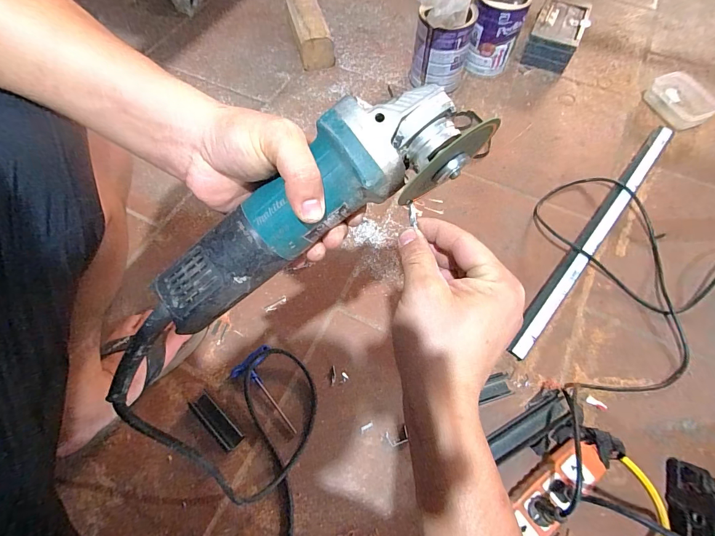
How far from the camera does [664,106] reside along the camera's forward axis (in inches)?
34.04

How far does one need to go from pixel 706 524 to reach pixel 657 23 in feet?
3.956

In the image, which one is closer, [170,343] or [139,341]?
[139,341]

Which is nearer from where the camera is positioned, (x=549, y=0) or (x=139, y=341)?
(x=139, y=341)

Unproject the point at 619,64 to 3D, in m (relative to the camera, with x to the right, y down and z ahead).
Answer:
(0.679, -0.526, 0.934)

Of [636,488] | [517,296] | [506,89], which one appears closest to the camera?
[517,296]

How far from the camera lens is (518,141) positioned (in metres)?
0.819

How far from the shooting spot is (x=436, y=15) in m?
0.696

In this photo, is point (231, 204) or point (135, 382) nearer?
point (231, 204)

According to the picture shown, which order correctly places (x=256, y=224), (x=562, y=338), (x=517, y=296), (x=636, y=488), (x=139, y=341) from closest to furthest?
(x=517, y=296) < (x=256, y=224) < (x=139, y=341) < (x=636, y=488) < (x=562, y=338)

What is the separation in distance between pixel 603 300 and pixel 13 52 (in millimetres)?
821

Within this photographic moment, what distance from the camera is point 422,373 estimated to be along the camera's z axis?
0.223 meters

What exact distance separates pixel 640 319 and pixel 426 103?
64.6cm

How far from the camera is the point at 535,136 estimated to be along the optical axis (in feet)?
2.717

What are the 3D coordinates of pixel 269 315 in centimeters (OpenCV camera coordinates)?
(-15.9, 8.6, 64.9)

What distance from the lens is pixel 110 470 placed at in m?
0.543

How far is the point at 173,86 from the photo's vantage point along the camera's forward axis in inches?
9.94

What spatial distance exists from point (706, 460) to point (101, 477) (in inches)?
35.77

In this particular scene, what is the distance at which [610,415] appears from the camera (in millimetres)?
573

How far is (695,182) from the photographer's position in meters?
0.777

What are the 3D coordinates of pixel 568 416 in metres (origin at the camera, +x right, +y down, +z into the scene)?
(0.332, 0.234, 0.568)

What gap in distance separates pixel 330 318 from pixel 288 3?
81.5 centimetres

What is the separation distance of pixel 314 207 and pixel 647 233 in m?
0.774
